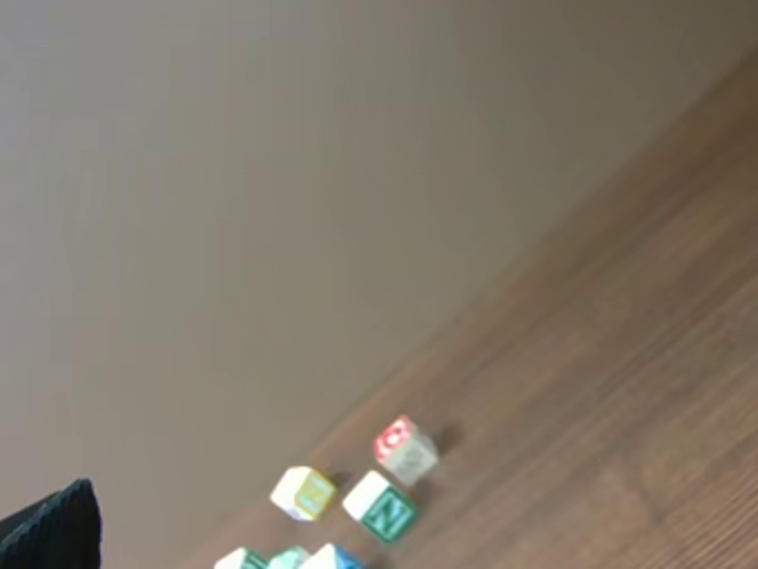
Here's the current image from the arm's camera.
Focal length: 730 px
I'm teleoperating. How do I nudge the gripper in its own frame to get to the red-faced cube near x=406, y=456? Left by 2.9 cm, then down by 24.7 cm, then forward by 31.5 cm.
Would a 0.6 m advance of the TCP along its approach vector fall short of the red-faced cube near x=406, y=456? No.
